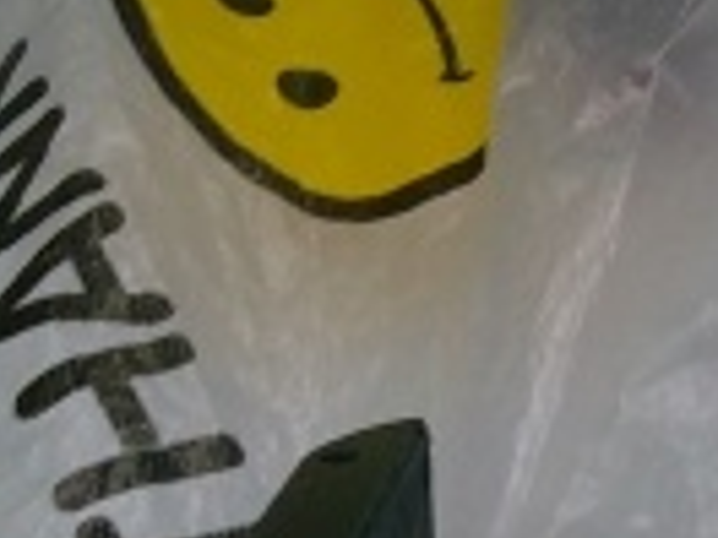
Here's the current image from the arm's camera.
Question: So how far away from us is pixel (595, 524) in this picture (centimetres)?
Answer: Approximately 20.3 centimetres

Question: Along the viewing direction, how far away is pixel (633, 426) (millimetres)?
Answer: Approximately 218 millimetres

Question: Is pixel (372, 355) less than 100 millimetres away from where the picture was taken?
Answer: No

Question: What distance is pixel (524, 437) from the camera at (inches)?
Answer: Approximately 8.5 inches

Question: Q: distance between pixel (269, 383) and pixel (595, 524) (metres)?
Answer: Approximately 0.066 metres

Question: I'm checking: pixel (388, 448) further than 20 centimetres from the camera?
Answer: No

